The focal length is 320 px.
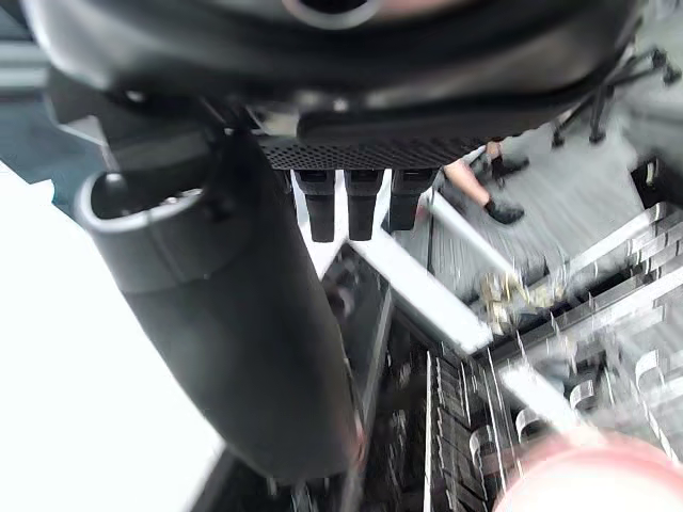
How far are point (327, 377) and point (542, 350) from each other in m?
0.45

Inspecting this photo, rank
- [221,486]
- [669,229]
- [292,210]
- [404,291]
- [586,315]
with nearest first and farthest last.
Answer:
1. [292,210]
2. [221,486]
3. [669,229]
4. [586,315]
5. [404,291]

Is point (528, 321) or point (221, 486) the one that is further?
point (528, 321)

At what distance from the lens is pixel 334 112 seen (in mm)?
48

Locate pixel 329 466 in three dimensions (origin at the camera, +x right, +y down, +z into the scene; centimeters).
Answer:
(-0.4, 5.1, 7.9)

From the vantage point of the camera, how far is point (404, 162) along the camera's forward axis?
0.262 ft

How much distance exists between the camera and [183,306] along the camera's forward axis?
51mm

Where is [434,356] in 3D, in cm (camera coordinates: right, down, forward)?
(13.9, 15.1, 50.1)

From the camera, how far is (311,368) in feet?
0.21

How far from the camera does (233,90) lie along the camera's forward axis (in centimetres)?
4.4

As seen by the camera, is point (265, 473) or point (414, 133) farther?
point (265, 473)

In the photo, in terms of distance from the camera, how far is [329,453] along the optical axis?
0.248ft

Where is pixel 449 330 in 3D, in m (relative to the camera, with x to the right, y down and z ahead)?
(0.190, 0.128, 0.587)

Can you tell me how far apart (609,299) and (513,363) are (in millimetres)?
149

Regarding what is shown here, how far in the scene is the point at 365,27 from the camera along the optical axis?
38mm

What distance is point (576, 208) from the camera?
1.38 metres

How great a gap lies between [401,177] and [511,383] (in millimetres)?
438

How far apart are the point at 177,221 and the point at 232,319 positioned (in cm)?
1.8

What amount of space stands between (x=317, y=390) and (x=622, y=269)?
1.351 ft

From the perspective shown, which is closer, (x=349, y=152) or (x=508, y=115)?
(x=508, y=115)

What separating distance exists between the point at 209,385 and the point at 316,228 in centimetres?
10.9

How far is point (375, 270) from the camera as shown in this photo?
53.7 centimetres

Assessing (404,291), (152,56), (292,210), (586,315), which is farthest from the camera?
(404,291)
